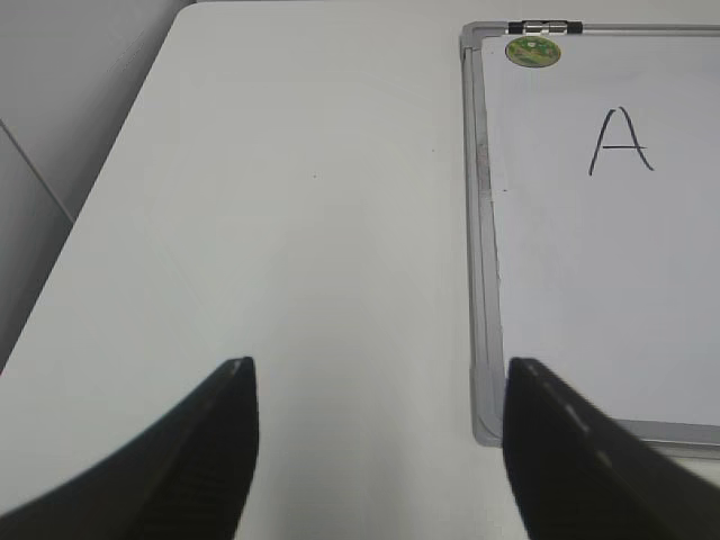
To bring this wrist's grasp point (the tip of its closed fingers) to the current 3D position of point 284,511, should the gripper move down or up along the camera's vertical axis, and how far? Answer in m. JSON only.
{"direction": "down", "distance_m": 0.115}

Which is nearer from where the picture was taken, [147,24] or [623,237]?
[623,237]

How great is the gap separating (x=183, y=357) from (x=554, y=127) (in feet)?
1.216

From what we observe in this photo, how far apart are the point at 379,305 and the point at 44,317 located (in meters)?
0.247

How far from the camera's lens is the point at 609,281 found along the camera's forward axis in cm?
40.2

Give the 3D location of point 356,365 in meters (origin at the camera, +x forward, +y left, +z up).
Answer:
(0.376, 0.003, -0.077)

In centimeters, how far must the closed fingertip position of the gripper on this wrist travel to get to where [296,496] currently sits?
23.7

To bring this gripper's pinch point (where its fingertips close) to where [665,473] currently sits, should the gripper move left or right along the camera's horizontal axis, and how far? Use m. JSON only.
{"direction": "right", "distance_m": 0.039}

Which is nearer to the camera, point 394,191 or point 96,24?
point 394,191

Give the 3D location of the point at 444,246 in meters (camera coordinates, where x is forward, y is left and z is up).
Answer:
(0.433, -0.066, 0.004)

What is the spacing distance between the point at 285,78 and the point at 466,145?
0.683ft

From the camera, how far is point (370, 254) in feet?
1.419

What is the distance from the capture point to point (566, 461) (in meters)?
0.088

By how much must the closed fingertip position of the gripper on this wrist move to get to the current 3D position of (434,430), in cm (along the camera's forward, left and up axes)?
(22.7, -4.4, -7.6)

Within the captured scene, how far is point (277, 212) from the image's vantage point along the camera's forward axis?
0.465 meters

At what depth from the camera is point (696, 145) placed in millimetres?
481

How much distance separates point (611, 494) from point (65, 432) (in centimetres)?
36.9

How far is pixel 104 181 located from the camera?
0.496m

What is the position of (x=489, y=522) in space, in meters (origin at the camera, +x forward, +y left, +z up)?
(0.313, -0.073, -0.152)

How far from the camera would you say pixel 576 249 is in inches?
16.58

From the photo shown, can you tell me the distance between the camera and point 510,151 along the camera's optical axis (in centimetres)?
48.9

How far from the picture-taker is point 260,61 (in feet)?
1.964

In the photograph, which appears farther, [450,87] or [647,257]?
[450,87]

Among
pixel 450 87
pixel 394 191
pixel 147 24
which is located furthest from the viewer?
pixel 147 24

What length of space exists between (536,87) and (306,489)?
42.0 cm

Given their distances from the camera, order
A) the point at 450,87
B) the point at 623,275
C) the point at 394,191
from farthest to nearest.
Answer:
1. the point at 450,87
2. the point at 394,191
3. the point at 623,275
